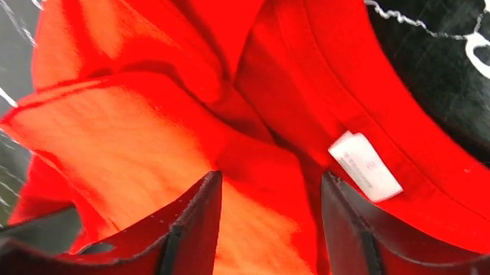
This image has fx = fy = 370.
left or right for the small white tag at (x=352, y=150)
Confirmed: right.
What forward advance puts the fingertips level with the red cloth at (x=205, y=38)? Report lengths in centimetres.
Around 3.3cm forward.
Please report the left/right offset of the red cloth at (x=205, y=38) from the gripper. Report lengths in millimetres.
About 24mm to the left.
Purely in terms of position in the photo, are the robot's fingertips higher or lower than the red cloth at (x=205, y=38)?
The robot's fingertips are lower in the photo.
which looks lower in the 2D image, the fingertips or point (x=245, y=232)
Point (x=245, y=232) is lower in the 2D image.
